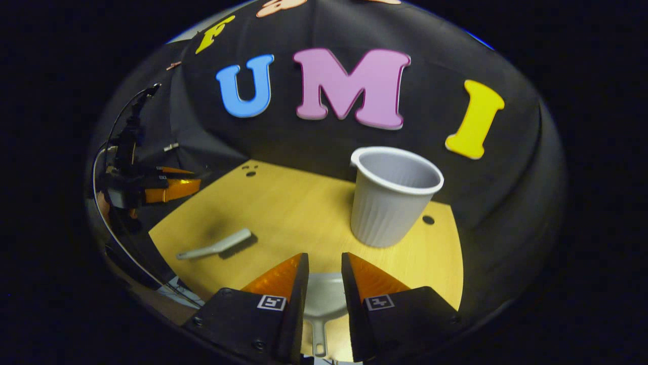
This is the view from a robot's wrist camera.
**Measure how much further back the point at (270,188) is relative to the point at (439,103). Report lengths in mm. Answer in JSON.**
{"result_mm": 384}

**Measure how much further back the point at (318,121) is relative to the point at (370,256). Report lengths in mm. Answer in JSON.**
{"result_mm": 81}

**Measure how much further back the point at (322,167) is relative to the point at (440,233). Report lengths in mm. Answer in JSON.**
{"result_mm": 214}

